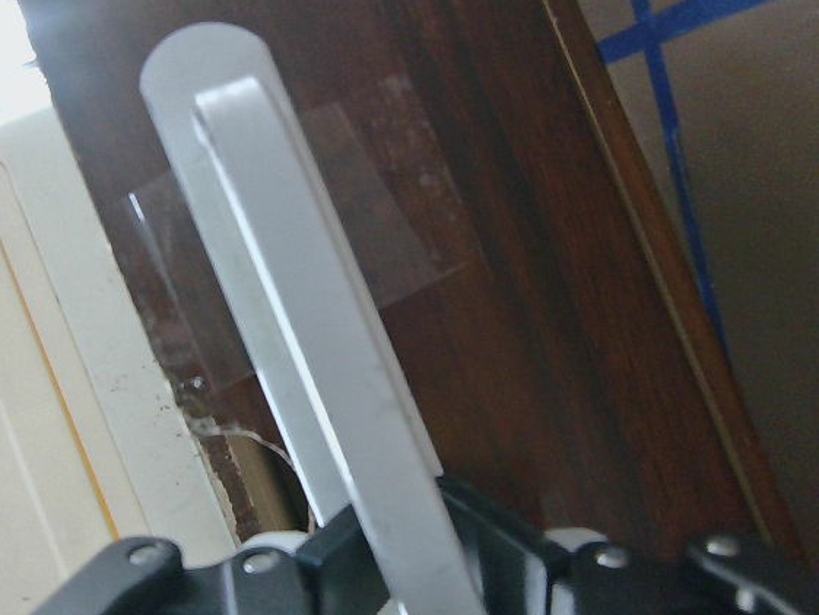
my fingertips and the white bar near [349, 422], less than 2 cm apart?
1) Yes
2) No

2

